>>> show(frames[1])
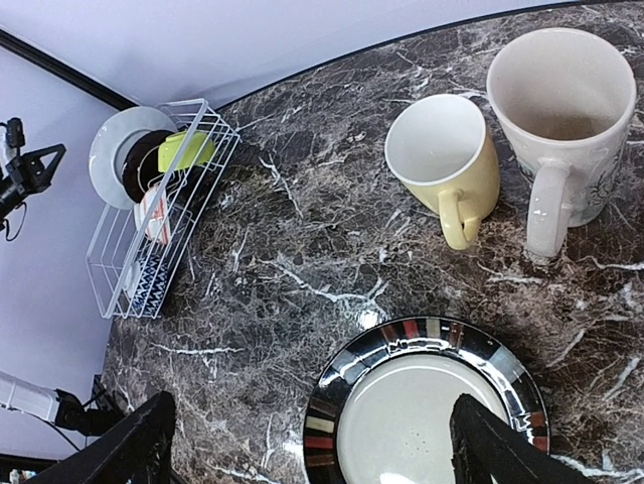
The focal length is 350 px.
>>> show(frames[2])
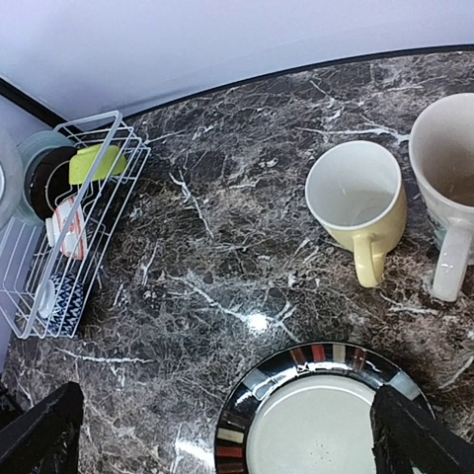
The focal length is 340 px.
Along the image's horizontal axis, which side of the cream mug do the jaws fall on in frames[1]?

left

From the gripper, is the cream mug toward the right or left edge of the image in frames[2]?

right

